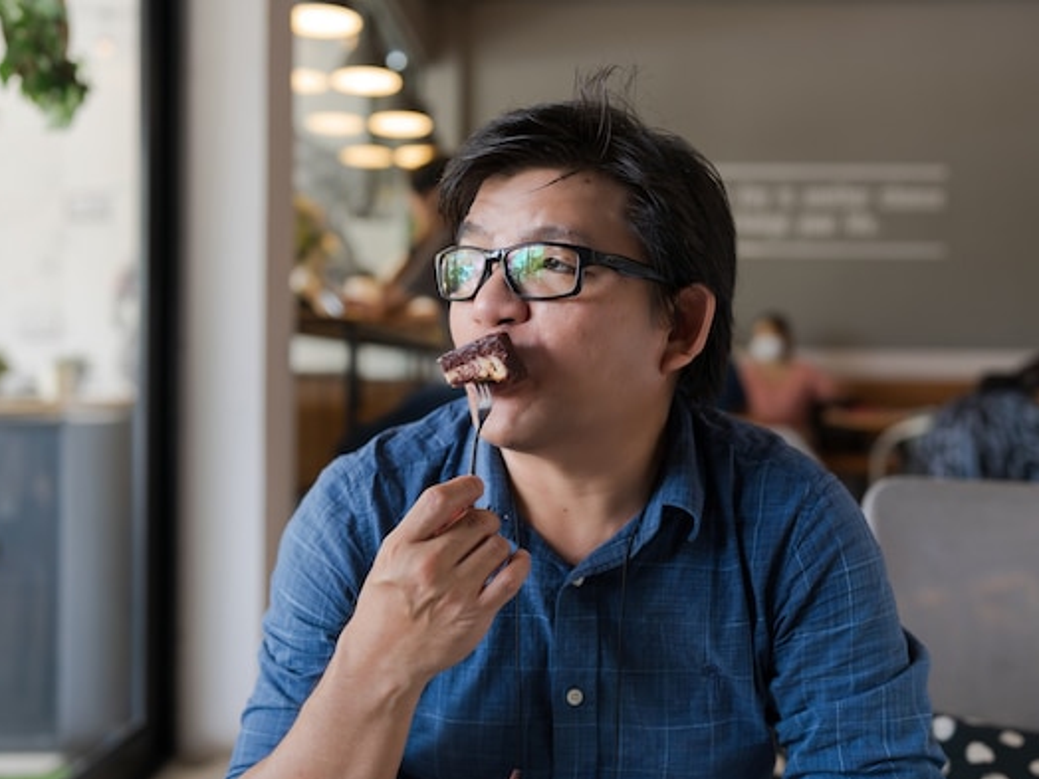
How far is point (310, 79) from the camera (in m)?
5.117
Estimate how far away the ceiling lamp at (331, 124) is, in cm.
554.7
